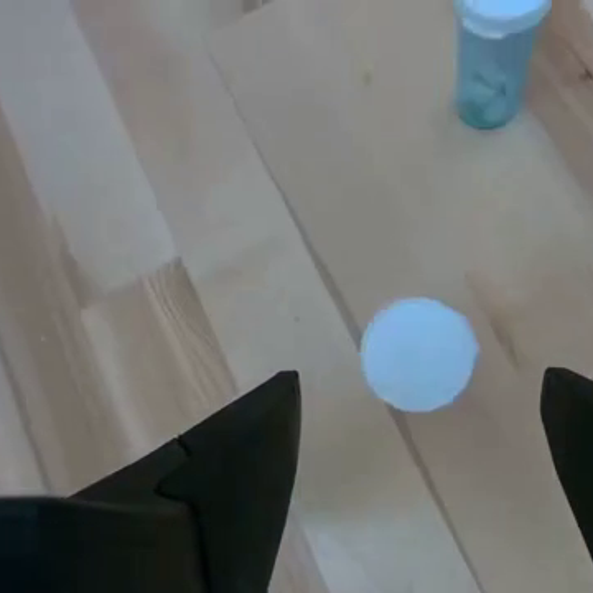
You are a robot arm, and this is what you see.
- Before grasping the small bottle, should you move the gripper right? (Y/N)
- Y.
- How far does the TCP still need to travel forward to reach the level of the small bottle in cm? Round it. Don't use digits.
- Nine centimetres.
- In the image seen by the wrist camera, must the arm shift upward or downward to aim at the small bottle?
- Up.
